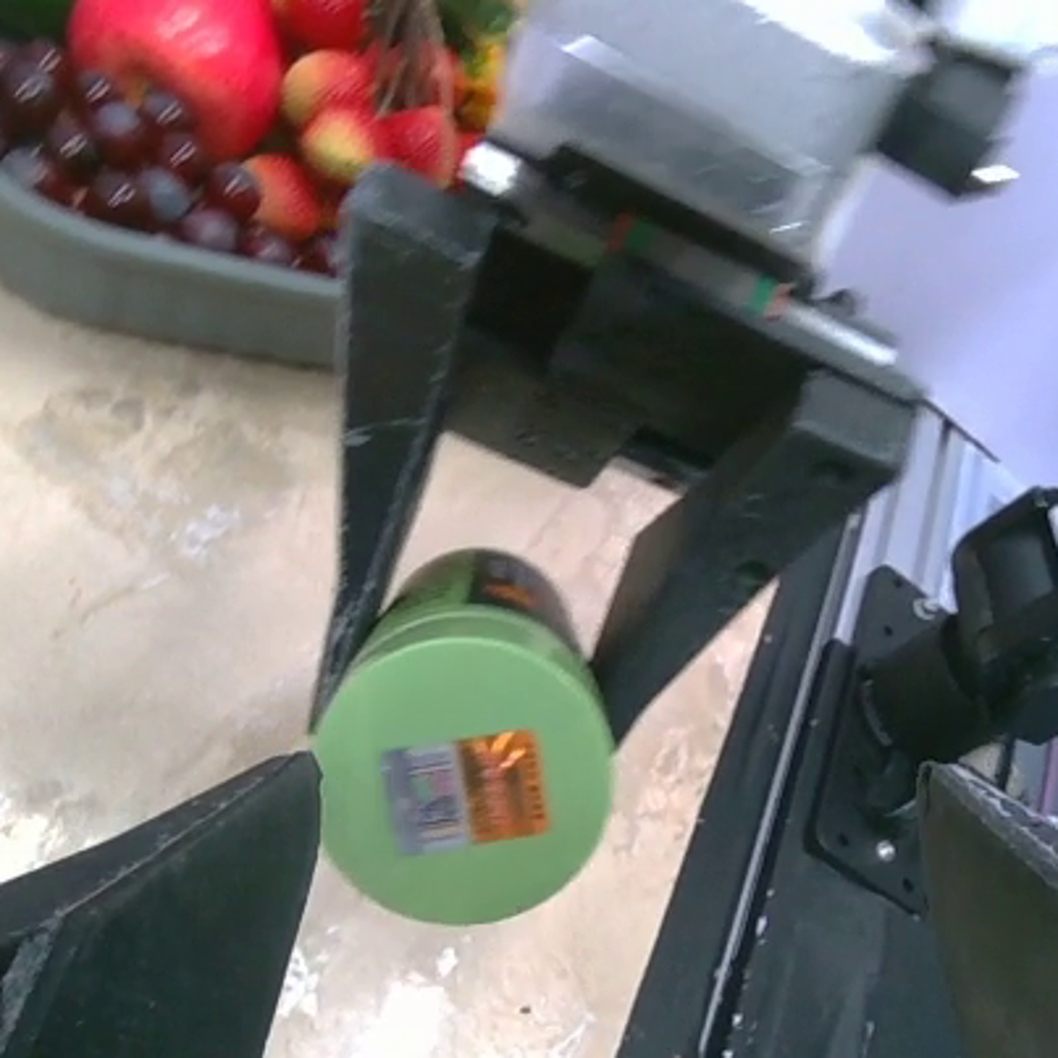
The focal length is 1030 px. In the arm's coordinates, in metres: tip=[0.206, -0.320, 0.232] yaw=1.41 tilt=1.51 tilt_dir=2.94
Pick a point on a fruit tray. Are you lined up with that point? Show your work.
Fruit tray: pixel (90, 274)
Going straight down, the gripper lands at: (533, 856)
Gap right in the picture ~ -0.127 m
Gap up in the picture ~ 0.239 m
Picture right, in the arm's axes = (cos(yaw), sin(yaw)) = (cos(1.41), sin(1.41)) = (0.160, 0.987)
Picture up, in the arm's axes = (-sin(yaw), cos(yaw)) = (-0.987, 0.160)
Move = gap right * picture right + gap up * picture up = -0.127 * (0.160, 0.987) + 0.239 * (-0.987, 0.160) = (-0.256, -0.087) m
Goal = tip + move = (0.206, -0.320) + (-0.256, -0.087) = (-0.050, -0.407) m
Length of the move = sqrt((-0.256)**2 + (-0.087)**2) = 0.270 m
Lined up (within 0.02 m)? 0.270 >= 0.02, so no
